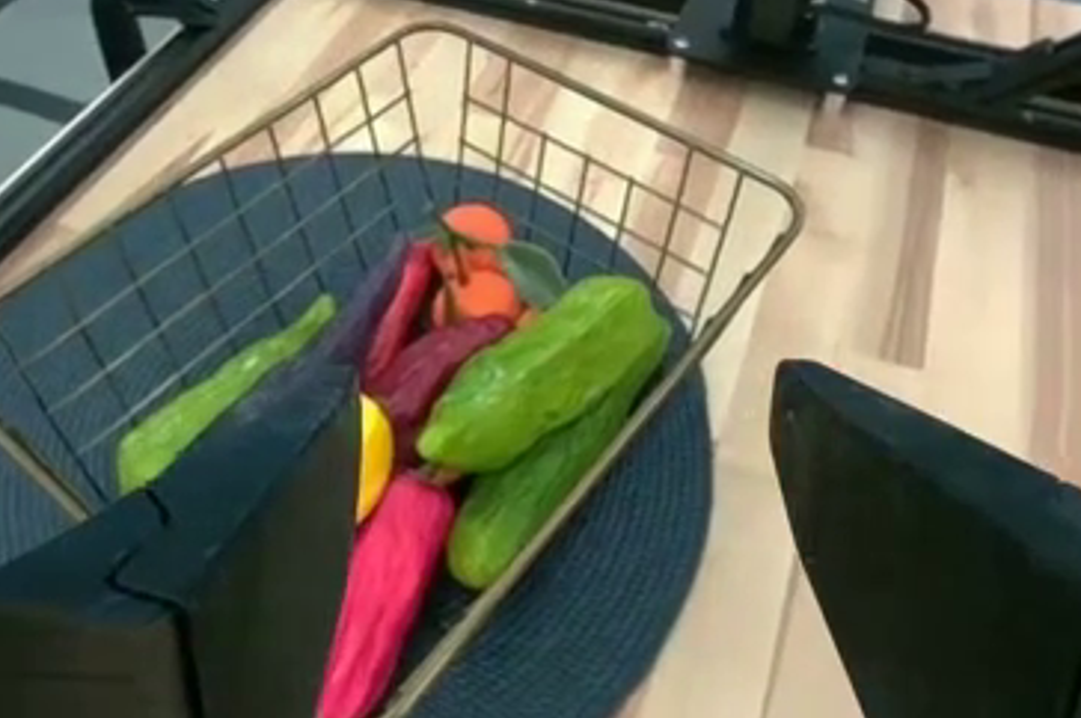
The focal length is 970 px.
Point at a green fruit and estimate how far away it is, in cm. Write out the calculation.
Location: (521, 390)
Endpoints: (508, 336), (569, 423)
Span in the image = sqrt((569 - 508)^2 + (423 - 336)^2) = 106 px
Real span: about 4.5 cm
Distance from the camera = focal length * real span / span in the image = 970 * 4.5 / 106 = 41.2 cm
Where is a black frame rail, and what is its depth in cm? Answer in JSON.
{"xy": [1043, 96], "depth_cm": 64.1}
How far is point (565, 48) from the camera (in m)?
0.695
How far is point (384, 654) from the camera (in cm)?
36.8
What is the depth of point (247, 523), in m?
0.070
